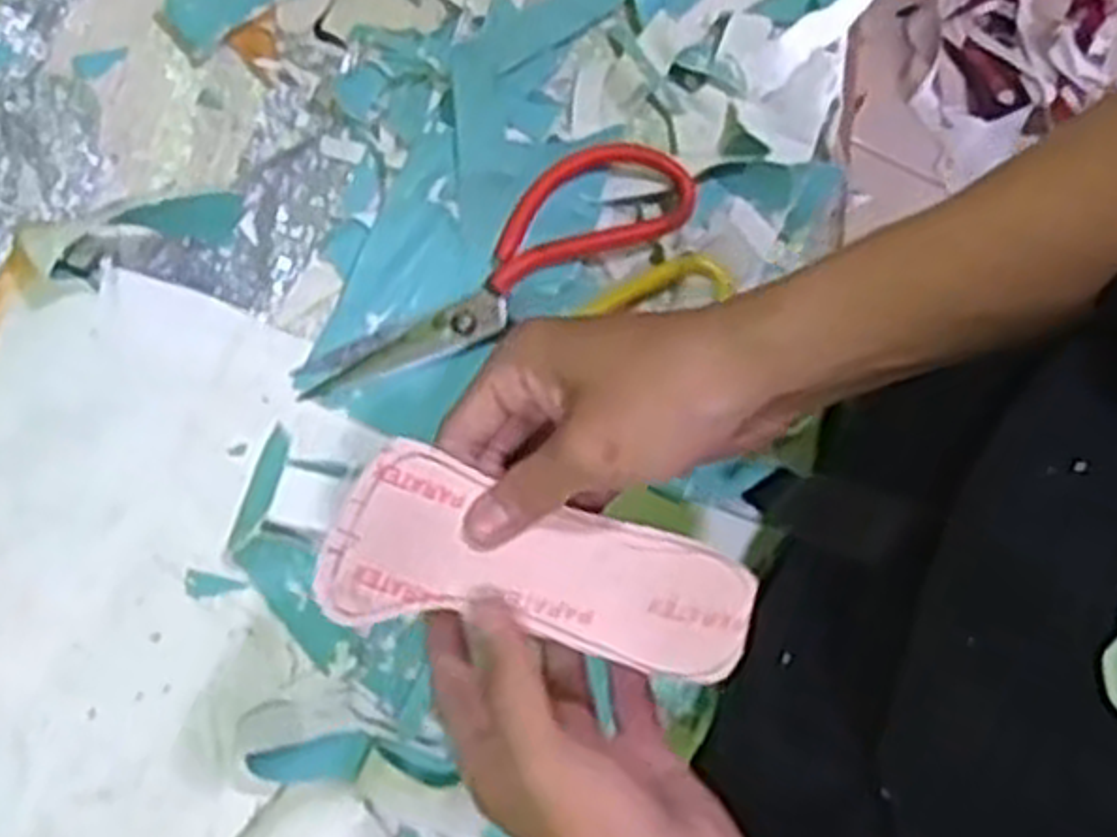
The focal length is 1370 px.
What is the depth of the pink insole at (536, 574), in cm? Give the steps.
Opposite edges: (332, 521), (753, 610)
Actual size ≈ 15.5 cm
Apparent size = √((753 - 332)² + (610 - 521)²) = 430 px
Depth = focal length × actual size / apparent size = 1370 × 15.5 / 430 = 49.4 cm
